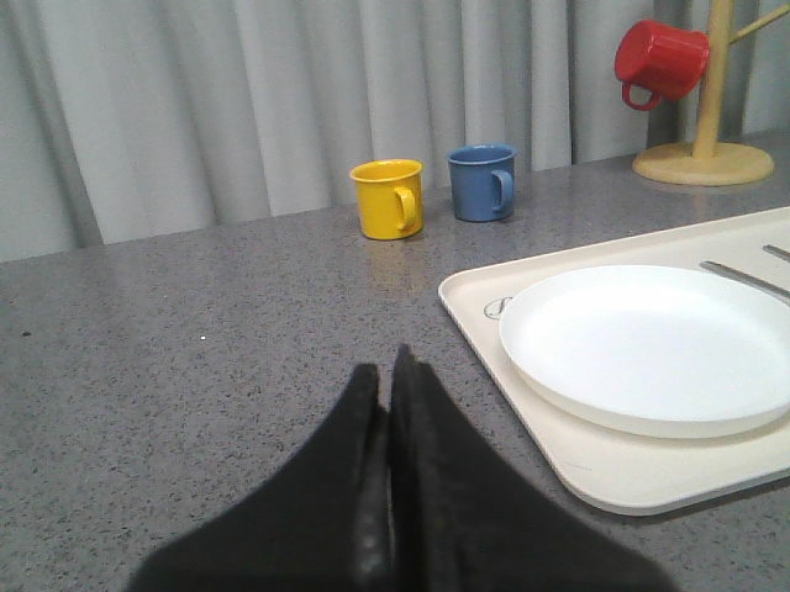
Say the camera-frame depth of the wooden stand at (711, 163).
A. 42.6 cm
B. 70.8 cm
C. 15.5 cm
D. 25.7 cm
B
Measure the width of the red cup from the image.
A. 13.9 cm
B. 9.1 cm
B
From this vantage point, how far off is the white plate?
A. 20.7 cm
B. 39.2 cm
B
